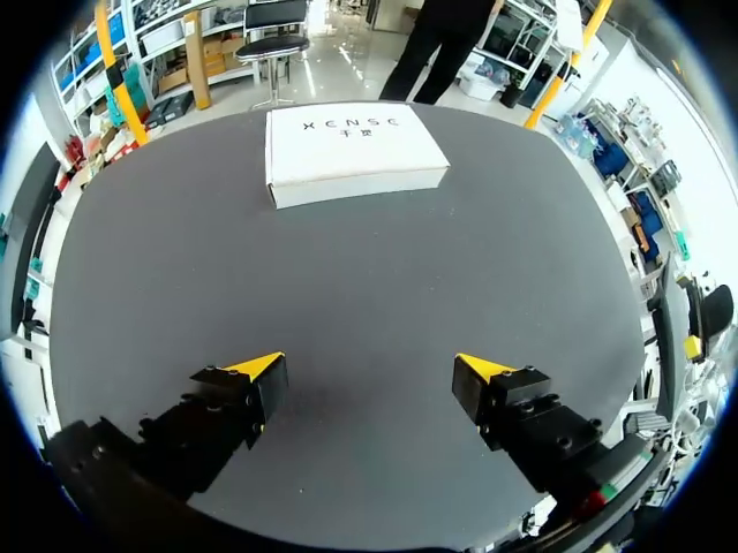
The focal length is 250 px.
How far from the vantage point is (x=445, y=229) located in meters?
0.263

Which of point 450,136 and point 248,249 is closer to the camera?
point 248,249

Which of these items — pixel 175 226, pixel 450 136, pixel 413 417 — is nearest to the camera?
pixel 413 417

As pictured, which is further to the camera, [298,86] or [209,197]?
[298,86]

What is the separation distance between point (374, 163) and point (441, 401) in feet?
0.786

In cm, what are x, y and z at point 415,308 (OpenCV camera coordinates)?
(4.2, 3.5, 22.2)

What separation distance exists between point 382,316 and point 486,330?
0.110m

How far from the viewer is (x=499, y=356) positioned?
215mm

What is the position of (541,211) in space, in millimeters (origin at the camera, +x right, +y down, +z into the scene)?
(276, -96, 317)

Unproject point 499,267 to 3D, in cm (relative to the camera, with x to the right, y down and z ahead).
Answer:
(15.0, -0.3, 25.6)

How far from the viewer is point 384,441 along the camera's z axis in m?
0.171

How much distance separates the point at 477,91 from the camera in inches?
78.99

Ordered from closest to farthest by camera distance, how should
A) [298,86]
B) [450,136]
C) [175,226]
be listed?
[175,226]
[450,136]
[298,86]

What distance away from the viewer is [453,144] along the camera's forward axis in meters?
0.334

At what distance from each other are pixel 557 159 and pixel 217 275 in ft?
2.313

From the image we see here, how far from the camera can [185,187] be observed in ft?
0.765

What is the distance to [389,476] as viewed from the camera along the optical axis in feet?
0.514

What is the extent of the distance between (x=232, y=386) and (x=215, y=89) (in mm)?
2715

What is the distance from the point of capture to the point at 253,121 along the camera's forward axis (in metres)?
0.292

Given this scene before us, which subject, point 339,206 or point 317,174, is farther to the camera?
point 339,206

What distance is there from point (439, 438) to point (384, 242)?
0.199 metres

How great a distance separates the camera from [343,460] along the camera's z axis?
159 millimetres

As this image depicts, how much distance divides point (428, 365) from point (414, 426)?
58 millimetres
